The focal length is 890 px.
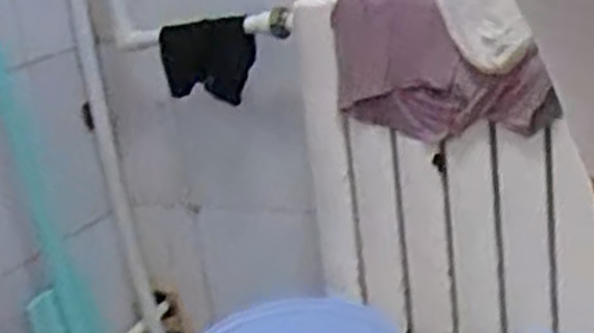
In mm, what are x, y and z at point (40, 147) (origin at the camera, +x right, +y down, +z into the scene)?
(-390, -29, 1354)

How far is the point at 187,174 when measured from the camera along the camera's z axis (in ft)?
5.00

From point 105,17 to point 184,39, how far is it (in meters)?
0.19

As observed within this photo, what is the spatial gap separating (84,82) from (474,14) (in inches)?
26.71

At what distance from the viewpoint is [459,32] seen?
1096 mm

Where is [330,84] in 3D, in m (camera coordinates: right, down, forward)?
(0.048, -0.115, 1.256)

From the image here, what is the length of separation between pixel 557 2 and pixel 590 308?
877mm

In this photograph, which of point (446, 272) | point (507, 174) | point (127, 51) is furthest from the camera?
point (127, 51)

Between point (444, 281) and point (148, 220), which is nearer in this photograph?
point (444, 281)

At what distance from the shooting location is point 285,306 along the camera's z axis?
129.3cm

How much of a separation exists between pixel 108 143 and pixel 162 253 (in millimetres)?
244

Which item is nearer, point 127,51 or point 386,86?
point 386,86

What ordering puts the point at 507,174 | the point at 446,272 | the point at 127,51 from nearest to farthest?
the point at 507,174 < the point at 446,272 < the point at 127,51

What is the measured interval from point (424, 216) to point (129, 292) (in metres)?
0.58

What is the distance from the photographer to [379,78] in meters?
1.15

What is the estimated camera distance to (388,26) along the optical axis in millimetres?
1141

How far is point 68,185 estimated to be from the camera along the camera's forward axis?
142.2 cm

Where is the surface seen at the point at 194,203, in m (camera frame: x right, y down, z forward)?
(-0.177, 0.064, 1.529)

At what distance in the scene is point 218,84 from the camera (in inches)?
51.50

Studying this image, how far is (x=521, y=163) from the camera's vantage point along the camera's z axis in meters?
1.14

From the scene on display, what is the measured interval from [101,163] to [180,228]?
172 millimetres

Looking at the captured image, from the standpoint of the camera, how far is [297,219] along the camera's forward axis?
1.30 metres
